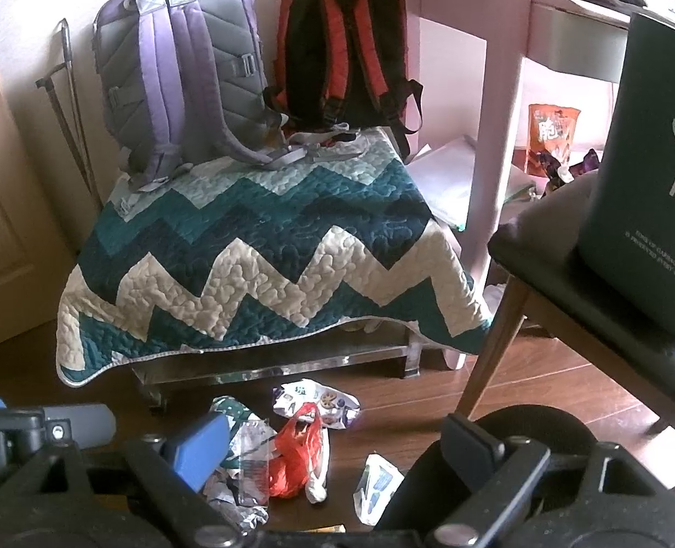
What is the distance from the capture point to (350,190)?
656 mm

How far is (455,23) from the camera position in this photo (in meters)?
0.565

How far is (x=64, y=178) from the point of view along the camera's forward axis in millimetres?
845

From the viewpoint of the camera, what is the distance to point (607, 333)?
35.3 cm

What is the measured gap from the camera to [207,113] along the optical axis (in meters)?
0.635

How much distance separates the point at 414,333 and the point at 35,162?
3.215 ft

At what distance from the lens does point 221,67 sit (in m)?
0.637

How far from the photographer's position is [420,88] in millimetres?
754

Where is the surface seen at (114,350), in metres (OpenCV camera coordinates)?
(-0.385, 0.122, 0.619)

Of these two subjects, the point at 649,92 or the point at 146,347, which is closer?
the point at 649,92

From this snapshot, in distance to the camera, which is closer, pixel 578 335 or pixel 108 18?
pixel 578 335

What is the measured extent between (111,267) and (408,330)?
525 mm

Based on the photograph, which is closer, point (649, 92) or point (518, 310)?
point (649, 92)

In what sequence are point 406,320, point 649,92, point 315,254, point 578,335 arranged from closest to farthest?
1. point 649,92
2. point 578,335
3. point 315,254
4. point 406,320

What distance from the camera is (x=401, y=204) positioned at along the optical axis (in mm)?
618

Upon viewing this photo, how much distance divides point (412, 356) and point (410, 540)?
0.734 meters

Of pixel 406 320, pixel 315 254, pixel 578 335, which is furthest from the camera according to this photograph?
pixel 406 320

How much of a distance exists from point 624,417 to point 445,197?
2.037 feet

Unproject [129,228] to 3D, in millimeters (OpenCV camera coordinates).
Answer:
(-356, -86, 636)

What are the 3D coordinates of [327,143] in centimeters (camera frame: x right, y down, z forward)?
(-2.0, -25.7, 77.2)

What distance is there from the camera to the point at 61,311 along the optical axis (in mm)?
539

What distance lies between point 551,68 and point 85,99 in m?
0.902

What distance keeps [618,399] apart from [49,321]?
5.111ft
